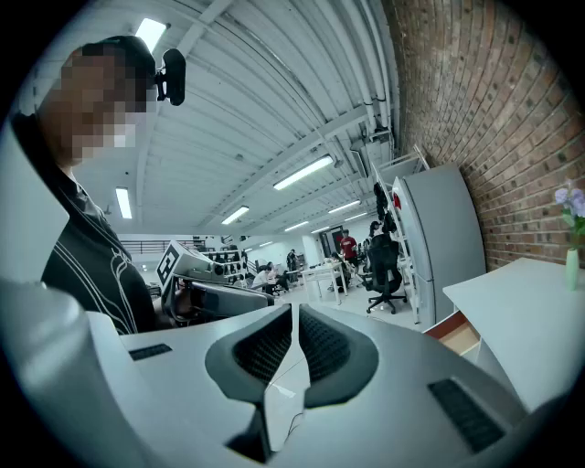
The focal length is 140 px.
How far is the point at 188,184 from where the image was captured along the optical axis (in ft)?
7.959

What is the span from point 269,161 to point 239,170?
2.136 feet

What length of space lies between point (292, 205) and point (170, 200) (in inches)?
138.39

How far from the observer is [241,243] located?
189.43 inches

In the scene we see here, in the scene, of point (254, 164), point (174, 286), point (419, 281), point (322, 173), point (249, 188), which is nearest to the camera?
point (174, 286)

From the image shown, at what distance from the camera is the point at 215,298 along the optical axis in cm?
13.2

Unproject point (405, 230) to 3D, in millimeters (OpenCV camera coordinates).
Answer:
(1196, -68, 1250)

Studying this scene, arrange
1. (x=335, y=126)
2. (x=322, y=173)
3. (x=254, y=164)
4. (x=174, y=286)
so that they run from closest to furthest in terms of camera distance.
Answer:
(x=174, y=286)
(x=335, y=126)
(x=254, y=164)
(x=322, y=173)

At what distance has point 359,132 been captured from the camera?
2135 millimetres

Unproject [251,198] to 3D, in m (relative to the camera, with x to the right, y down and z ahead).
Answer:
(-1.177, -1.056, 3.630)

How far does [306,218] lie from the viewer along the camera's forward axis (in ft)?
15.971

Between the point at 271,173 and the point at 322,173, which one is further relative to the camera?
the point at 322,173

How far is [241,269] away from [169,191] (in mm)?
3467

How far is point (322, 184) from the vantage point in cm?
383.2

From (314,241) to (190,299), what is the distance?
4.805 metres

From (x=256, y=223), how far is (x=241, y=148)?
2.969 m

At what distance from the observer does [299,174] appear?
8.004ft

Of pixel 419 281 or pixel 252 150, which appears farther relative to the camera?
pixel 252 150

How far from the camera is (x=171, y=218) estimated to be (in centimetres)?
337.4

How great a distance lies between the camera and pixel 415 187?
2.833ft

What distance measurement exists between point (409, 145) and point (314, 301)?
12.082ft

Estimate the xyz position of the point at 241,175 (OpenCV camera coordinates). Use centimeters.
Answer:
(-114.0, -132.3, 272.7)
